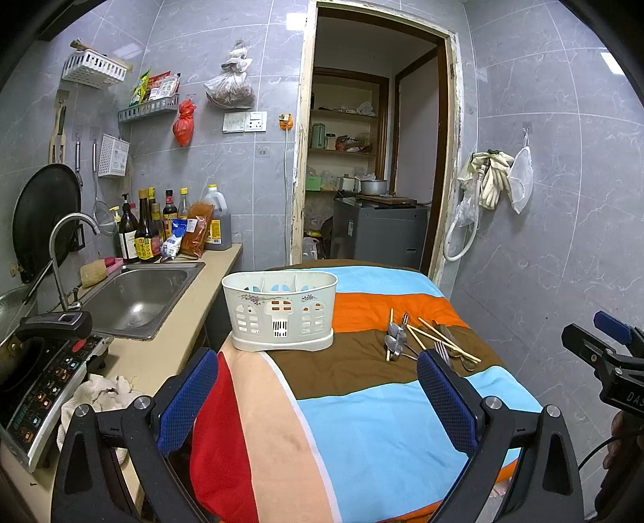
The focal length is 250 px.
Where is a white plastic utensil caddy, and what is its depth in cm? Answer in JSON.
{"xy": [276, 309], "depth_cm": 37.6}
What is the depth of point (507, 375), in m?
0.347
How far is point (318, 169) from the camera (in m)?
2.133
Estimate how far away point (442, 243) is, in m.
1.102
